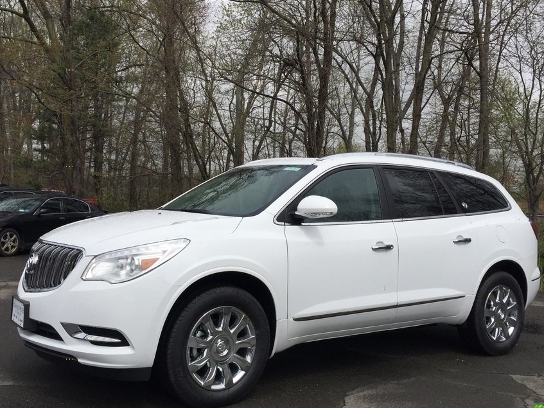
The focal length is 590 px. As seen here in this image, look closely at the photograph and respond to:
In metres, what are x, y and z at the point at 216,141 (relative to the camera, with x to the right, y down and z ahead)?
(-1.98, -2.24, 20.85)

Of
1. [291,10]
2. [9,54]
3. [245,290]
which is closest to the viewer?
[245,290]

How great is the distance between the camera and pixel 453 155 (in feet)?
50.7

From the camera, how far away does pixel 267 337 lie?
418cm

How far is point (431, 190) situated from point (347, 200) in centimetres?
106

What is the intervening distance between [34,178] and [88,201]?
51.9 feet

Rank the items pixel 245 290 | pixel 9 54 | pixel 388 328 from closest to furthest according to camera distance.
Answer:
pixel 245 290 < pixel 388 328 < pixel 9 54

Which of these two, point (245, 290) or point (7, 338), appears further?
point (7, 338)

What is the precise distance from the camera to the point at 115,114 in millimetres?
22639

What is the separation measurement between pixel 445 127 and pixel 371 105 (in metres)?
2.05

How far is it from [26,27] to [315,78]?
18.5 meters

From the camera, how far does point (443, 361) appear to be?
17.8ft

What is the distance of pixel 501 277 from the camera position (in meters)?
5.70

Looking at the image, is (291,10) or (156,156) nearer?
(291,10)

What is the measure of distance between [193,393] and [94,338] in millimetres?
728

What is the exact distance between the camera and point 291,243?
14.3 ft

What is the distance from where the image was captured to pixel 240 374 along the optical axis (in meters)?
4.08

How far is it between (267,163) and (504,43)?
11.7m

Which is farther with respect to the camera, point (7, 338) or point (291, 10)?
point (291, 10)

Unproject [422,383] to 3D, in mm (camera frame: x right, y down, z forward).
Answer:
(1202, 1432, 4768)

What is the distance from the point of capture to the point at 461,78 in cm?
1531

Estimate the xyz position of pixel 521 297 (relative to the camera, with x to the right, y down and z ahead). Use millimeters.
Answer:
(2479, 925, 5915)

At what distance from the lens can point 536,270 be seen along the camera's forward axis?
6.19 meters
